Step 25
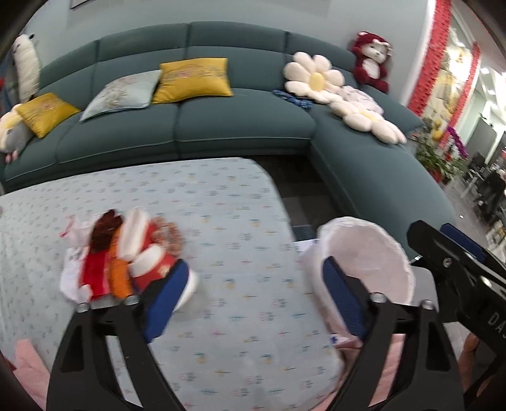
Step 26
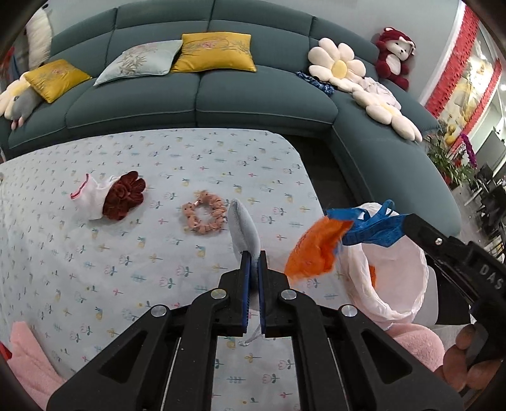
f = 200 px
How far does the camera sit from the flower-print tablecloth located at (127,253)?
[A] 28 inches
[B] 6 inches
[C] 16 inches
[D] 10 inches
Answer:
[D]
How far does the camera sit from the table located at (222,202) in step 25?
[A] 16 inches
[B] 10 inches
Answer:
[A]
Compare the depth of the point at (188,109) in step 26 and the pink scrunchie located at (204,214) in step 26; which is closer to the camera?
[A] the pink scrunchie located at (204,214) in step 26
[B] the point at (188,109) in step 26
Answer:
[A]
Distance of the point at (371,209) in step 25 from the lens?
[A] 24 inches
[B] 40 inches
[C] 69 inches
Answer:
[A]
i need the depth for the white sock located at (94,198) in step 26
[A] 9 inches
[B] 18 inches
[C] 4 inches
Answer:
[A]
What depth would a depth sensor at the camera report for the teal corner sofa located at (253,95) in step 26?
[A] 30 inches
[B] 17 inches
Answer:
[A]
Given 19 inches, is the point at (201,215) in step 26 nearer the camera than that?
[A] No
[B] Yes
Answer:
[B]
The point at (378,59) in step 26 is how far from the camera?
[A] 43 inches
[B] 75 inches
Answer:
[A]
